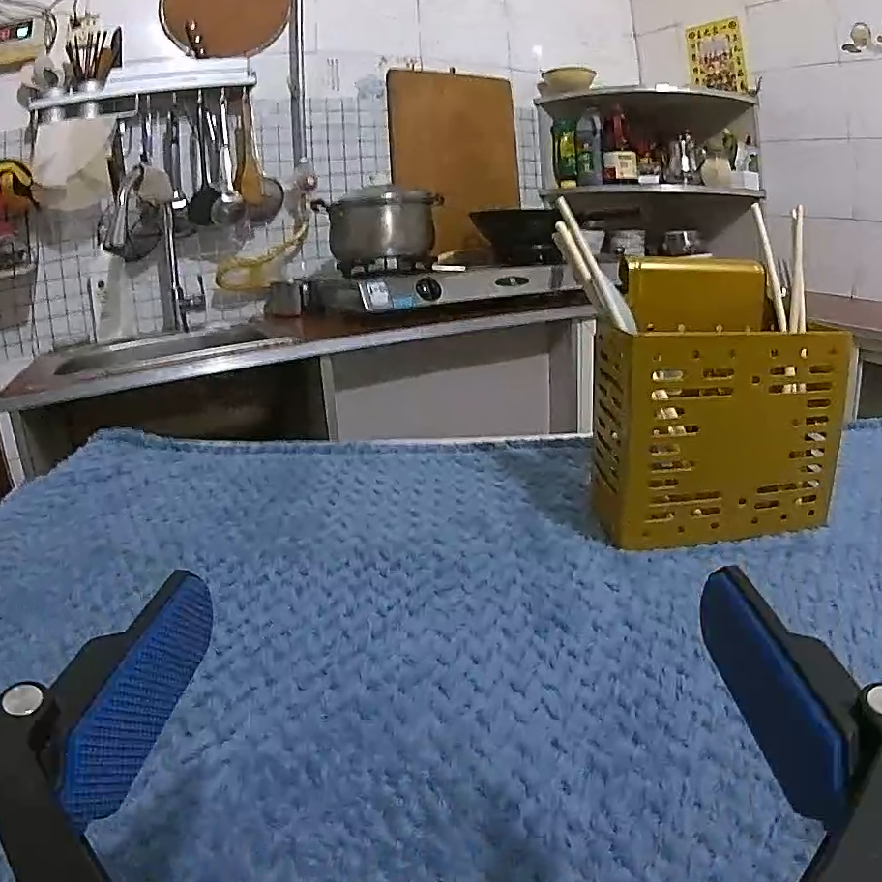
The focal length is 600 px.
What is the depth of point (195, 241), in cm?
136.4
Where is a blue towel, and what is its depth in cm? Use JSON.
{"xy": [455, 780], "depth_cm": 18.5}
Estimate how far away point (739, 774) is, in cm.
16.9
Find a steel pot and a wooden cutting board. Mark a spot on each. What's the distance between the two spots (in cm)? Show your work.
Steel pot: pixel (380, 221), depth ≈ 124.2 cm
Wooden cutting board: pixel (450, 126), depth ≈ 164.6 cm
Difference in the image plane ≈ 46.3 cm
Depth difference = 164.6 − 124.2 = 40.4 cm
Straight-line distance = √(difference in the image plane² + depth difference²) = √(46.3² + 40.4²) = 61.4 cm
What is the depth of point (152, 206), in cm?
127.5
